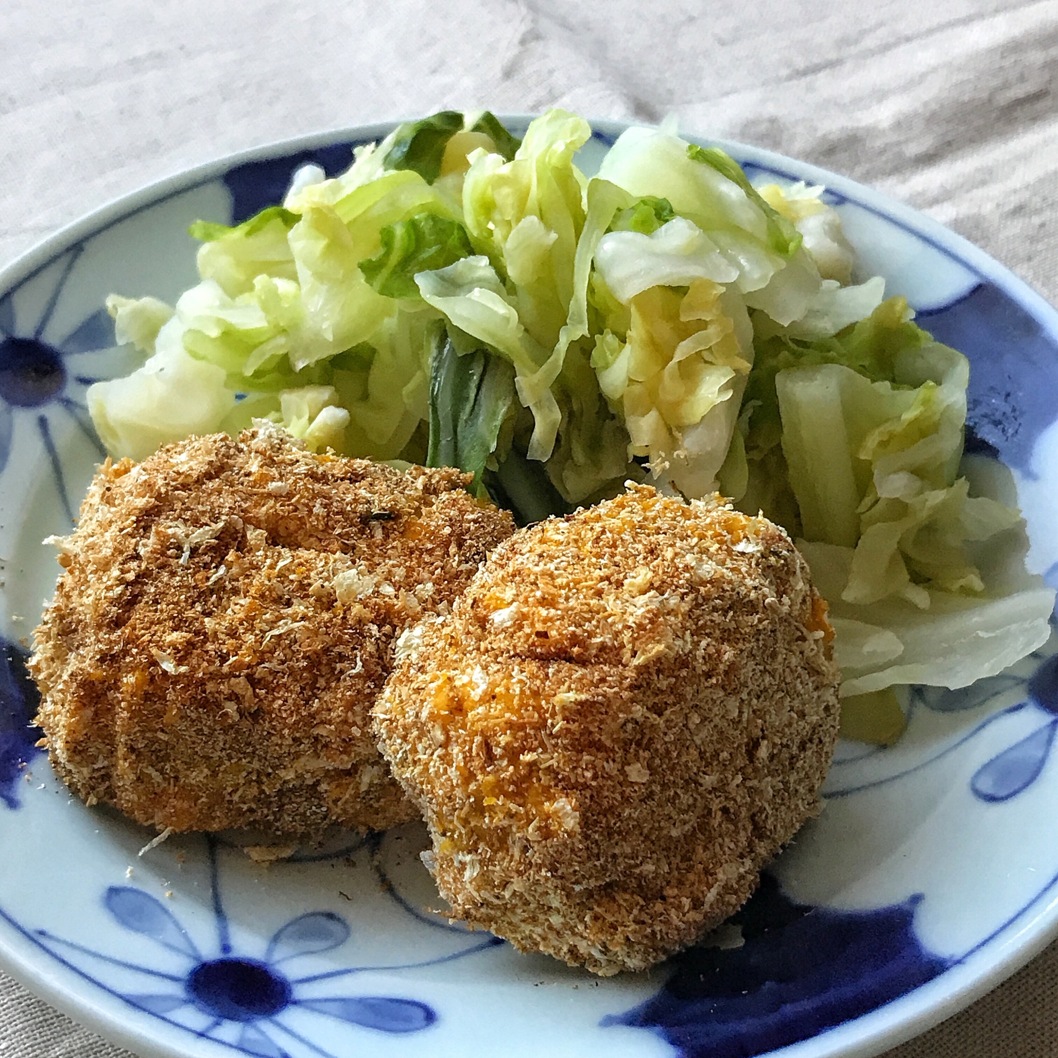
From where the picture was taken, the shredded cabbage is about 0.27 m away.
Looking at the green leafy vegetable near (466, 408) and the round croquette near (246, 628), the camera sits closer to the round croquette.
The real width of the round croquette near (246, 628) is roughly 0.07 m.
From one end to the other, the shredded cabbage is roughly 0.15 m.
